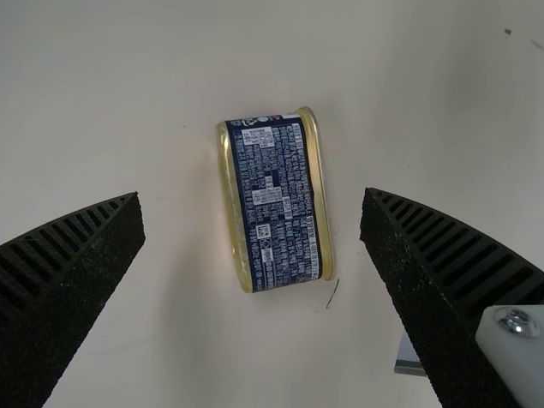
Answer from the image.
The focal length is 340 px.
Point to the can, then give the depth in mm.
Answer: (277, 202), 182 millimetres
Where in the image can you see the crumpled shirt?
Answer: not in this picture
Is the separation between the spot at pixel (479, 139) and the camera under 100 millimetres? Answer yes or no.
Answer: no
